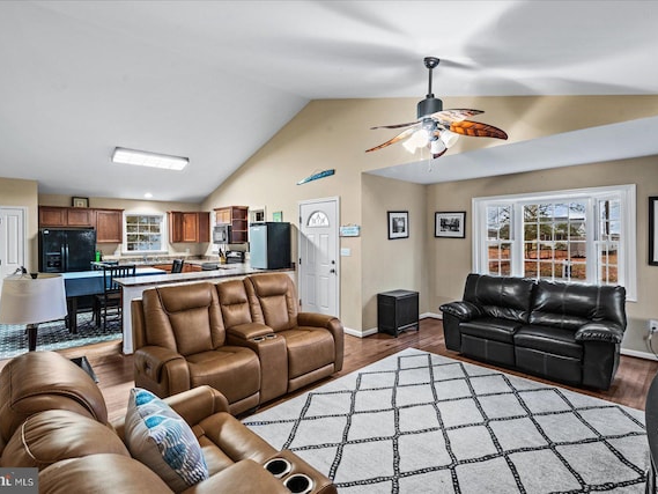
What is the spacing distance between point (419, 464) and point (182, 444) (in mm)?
1659

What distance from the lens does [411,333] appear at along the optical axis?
524cm

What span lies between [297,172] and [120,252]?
4740 millimetres

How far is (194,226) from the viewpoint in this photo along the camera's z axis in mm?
8713

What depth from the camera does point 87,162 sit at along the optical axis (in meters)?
6.11

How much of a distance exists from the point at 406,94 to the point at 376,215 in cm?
171

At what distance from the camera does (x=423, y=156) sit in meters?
4.38

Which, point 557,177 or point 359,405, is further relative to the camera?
point 557,177

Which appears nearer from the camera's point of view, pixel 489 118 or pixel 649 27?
pixel 649 27

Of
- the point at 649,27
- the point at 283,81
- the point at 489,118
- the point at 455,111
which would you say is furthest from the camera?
the point at 283,81

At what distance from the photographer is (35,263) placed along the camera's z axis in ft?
21.5

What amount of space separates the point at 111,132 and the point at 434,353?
563 cm

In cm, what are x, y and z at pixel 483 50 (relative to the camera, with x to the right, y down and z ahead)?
(113, -144, 261)

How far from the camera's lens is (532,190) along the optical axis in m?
4.99

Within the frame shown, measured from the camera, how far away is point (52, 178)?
6429mm

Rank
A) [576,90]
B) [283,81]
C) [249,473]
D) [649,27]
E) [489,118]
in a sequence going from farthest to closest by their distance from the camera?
1. [283,81]
2. [489,118]
3. [576,90]
4. [649,27]
5. [249,473]

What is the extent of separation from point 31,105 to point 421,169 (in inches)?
205

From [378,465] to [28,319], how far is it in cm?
237

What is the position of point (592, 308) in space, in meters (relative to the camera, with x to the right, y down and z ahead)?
(2.77, 0.64, 3.75)

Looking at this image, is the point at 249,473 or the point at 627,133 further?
the point at 627,133

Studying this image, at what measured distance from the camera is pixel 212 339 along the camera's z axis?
3.19m

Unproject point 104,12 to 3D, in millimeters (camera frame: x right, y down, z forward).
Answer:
(-1956, -2047, 3102)

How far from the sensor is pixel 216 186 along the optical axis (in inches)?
323
